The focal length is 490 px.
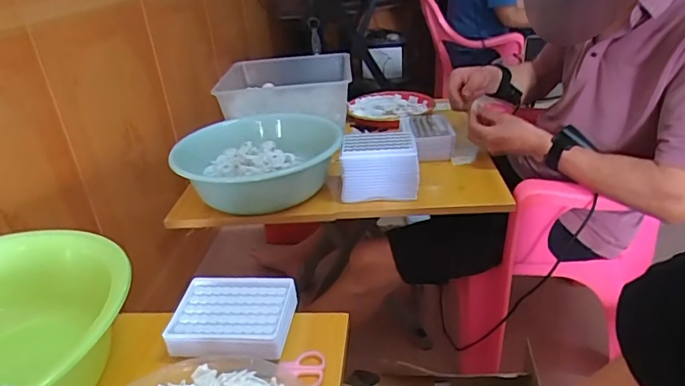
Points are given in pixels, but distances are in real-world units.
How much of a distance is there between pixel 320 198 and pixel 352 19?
164.7 centimetres

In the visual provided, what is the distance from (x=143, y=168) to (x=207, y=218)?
511mm

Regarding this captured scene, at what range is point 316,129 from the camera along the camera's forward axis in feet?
3.29

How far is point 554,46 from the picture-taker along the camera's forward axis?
111.7 cm

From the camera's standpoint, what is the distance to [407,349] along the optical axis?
116.0 cm

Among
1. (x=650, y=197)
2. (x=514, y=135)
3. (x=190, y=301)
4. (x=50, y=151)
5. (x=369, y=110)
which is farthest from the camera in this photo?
(x=369, y=110)

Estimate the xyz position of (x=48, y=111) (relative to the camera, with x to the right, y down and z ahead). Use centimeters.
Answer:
(-56.8, -15.6, 94.7)

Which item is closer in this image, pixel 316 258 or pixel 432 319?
pixel 432 319

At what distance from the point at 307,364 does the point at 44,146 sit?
2.358 ft

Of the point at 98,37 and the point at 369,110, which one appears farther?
the point at 369,110

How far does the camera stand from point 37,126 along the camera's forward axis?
35.63 inches

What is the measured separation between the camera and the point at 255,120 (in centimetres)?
94.2

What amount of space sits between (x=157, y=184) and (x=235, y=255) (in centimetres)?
32.9

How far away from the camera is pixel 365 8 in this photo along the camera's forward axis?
2176mm

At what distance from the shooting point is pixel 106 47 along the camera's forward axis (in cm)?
98.1

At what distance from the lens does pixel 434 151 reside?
3.122ft

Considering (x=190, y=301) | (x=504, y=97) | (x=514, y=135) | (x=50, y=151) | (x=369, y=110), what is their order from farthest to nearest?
(x=369, y=110)
(x=504, y=97)
(x=50, y=151)
(x=514, y=135)
(x=190, y=301)

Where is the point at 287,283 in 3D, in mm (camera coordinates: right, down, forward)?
(-67, 110, 595)

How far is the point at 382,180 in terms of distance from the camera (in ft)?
2.68

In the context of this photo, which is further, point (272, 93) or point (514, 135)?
point (272, 93)

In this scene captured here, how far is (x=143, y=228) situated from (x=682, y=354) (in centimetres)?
123.7

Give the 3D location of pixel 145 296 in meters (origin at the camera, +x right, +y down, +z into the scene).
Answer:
(-0.533, 0.278, 1.323)

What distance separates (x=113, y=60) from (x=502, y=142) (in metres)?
0.80
